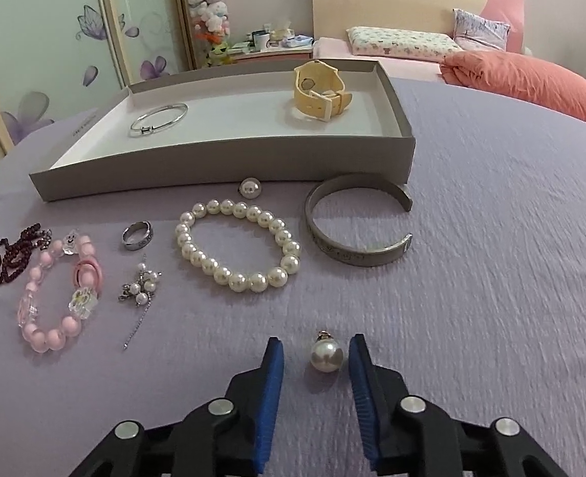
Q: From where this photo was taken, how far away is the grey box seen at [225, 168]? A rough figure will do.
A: Its depth is about 20 cm.
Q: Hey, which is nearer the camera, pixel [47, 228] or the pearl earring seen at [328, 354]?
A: The pearl earring seen at [328, 354] is closer to the camera.
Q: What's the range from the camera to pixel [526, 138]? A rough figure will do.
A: 25 cm or so.
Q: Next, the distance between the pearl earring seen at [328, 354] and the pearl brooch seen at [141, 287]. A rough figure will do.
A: Approximately 10 cm.
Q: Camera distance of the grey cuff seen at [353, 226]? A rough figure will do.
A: Around 17 cm.
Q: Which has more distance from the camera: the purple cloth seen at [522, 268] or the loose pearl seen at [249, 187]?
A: The loose pearl is further.
